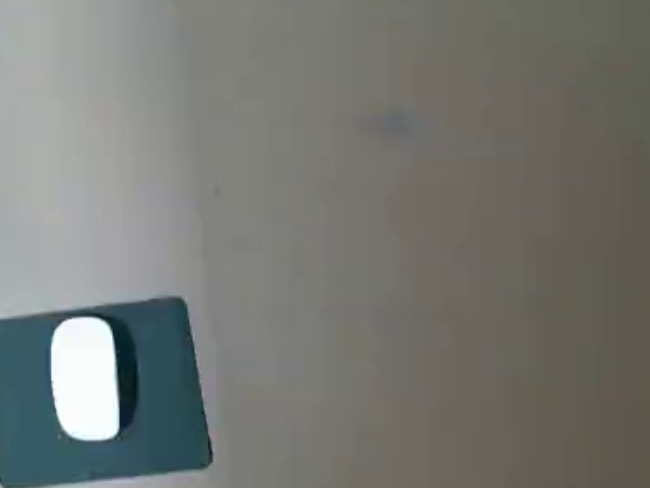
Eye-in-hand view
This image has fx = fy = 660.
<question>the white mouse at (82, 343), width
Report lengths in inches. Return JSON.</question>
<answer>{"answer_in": 2.3}</answer>
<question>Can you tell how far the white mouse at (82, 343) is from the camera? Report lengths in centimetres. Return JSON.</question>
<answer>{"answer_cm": 58.7}</answer>
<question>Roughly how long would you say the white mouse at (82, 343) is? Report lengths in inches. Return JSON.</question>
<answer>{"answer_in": 4.4}</answer>
